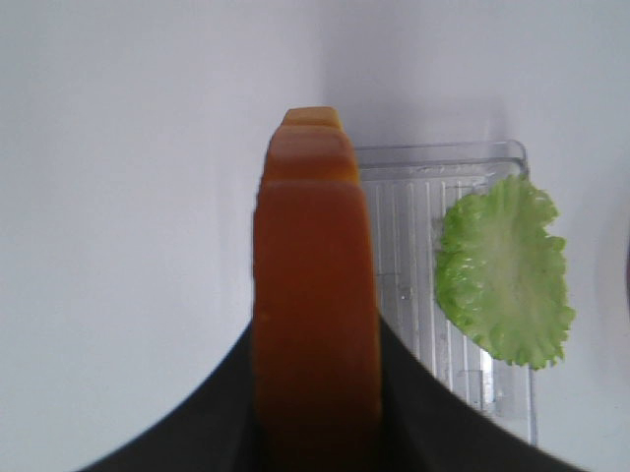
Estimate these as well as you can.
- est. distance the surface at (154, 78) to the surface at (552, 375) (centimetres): 34.7
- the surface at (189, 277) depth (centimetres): 34.0
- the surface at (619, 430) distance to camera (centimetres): 34.6
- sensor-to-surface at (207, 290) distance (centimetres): 34.0
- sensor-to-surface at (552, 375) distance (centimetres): 34.5
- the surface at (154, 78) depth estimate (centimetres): 33.8
